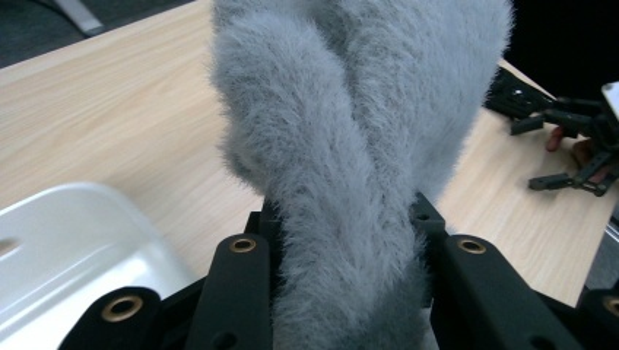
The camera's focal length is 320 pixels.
What distance is point [597, 239] from the camera at? [centimetres]
It's roughly 39.5 centimetres from the lens.
I'd like the distance from the camera to point [406, 336]. [centimetres]
Its depth is about 7.7 centimetres.
I want to know how far point [75, 159] is from the camera. [centimetres]
Depth: 30.1 centimetres.
